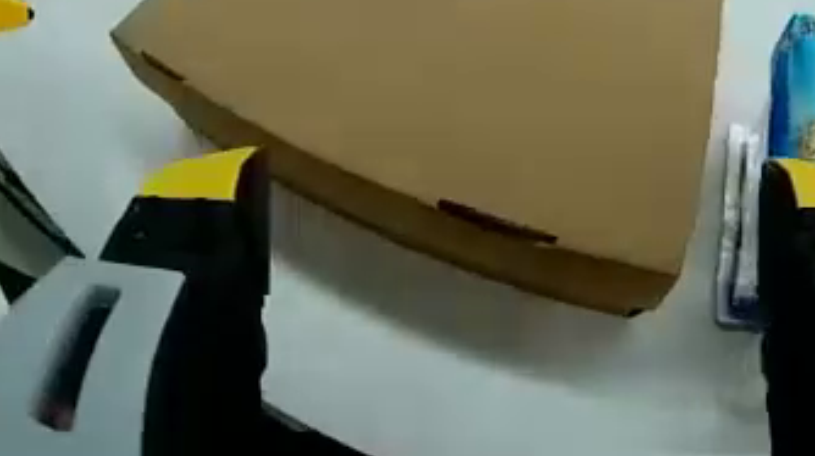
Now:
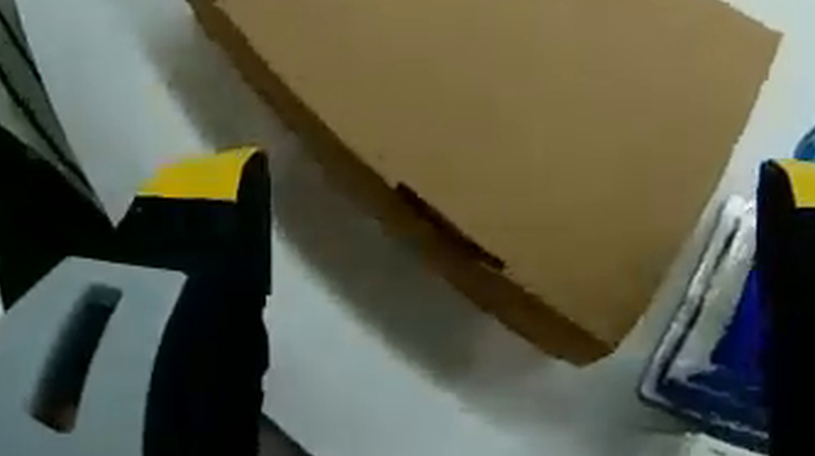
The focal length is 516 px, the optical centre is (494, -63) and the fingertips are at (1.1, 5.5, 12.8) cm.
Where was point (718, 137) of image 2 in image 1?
[697, 78]
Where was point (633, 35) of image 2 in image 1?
[592, 15]
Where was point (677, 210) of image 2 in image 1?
[685, 152]
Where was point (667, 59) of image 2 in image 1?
[629, 25]
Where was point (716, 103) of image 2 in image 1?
[684, 49]
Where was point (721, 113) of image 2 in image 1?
[691, 56]
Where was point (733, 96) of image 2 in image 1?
[697, 37]
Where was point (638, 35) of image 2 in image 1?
[597, 13]
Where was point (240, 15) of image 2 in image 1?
[241, 106]
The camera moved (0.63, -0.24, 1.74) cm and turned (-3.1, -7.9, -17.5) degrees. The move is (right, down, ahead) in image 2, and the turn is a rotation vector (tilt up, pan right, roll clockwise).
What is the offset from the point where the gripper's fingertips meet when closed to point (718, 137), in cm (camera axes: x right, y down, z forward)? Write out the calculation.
Match in image 1: (697, 78)
Lens distortion: too large to triangulate
Depth ≈ 16.0 cm
Right of the camera ≈ 7.9 cm
Down from the camera ≈ 7.1 cm
From the fingertips = (right, down, depth) − fingertips = (7.9, 7.1, 16.0) − (1.1, 5.5, 12.8) = (6.8, 1.6, 3.2) cm
Is that point where the fingertips would close? no
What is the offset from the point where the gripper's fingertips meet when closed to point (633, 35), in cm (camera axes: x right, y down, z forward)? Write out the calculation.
Match in image 1: (592, 15)
Lens distortion: too large to triangulate
Depth ≈ 19.6 cm
Right of the camera ≈ 5.5 cm
Down from the camera ≈ 3.9 cm
From the fingertips = (right, down, depth) − fingertips = (5.5, 3.9, 19.6) − (1.1, 5.5, 12.8) = (4.4, -1.6, 6.8) cm
Is that point where the fingertips would close? no
